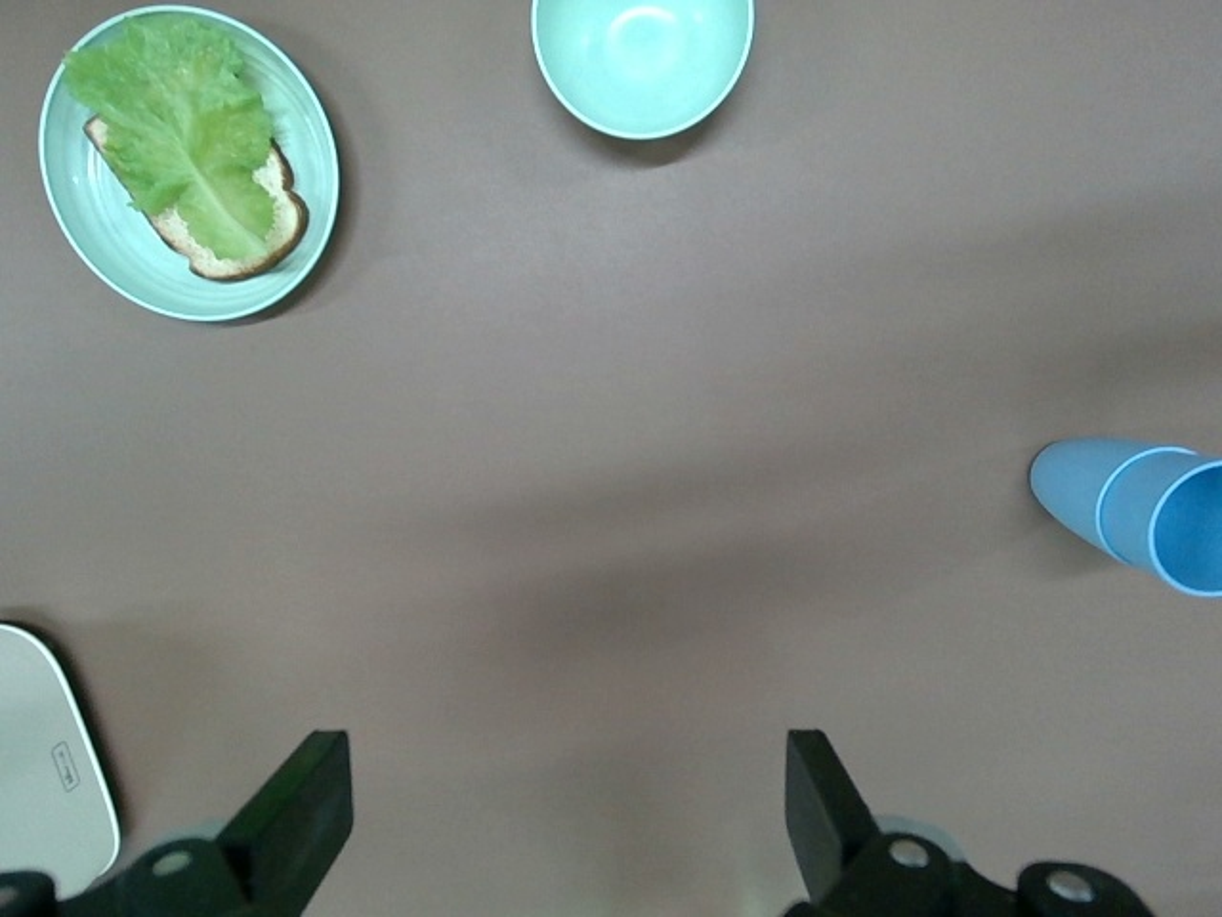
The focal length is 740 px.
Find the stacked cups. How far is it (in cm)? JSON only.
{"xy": [1137, 509], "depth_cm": 42.2}
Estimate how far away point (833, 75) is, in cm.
49.4
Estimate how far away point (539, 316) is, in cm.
52.9
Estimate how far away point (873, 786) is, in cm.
60.4
